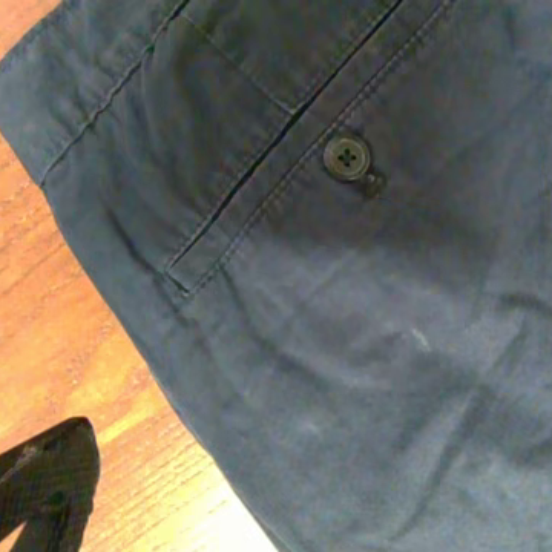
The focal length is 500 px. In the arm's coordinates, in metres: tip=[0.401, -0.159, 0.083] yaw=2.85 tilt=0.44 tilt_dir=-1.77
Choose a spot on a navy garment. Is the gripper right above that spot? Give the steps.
Navy garment: pixel (391, 339)
Going straight down, the gripper lands at: (347, 380)
Error right in the image ≈ 0.015 m
Error up in the image ≈ 0.014 m
Image right, in the arm's axes = (cos(yaw), sin(yaw)) = (cos(2.85), sin(2.85)) = (-0.958, 0.287)
Image up, in the arm's axes = (-sin(yaw), cos(yaw)) = (-0.287, -0.958)
Move = error right · image right + error up · image up = 0.015 · (-0.958, 0.287) + 0.014 · (-0.287, -0.958) = (-0.018, -0.009) m
New position = tip + move = (0.401, -0.159) + (-0.018, -0.009) = (0.383, -0.168) m
Length of the move = √((-0.018)² + (-0.009)²) = 0.02012 m
Lined up (within 0.02 m)? 0.02012 ≥ 0.02, so no
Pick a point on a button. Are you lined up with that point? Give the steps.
Button: pixel (347, 160)
Going straight down, the gripper lands at: (347, 380)
Error right in the image ≈ 0.000 m
Error up in the image ≈ 0.073 m
Image right, in the arm's axes = (cos(yaw), sin(yaw)) = (cos(2.85), sin(2.85)) = (-0.958, 0.287)
Image up, in the arm's axes = (-sin(yaw), cos(yaw)) = (-0.287, -0.958)
Move = error right · image right + error up · image up = 0.000 · (-0.958, 0.287) + 0.073 · (-0.287, -0.958) = (-0.021, -0.070) m
New position = tip + move = (0.401, -0.159) + (-0.021, -0.070) = (0.380, -0.229) m
Length of the move = √((-0.021)² + (-0.070)²) = 0.073 m
Lined up (within 0.02 m)? 0.073 ≥ 0.02, so no
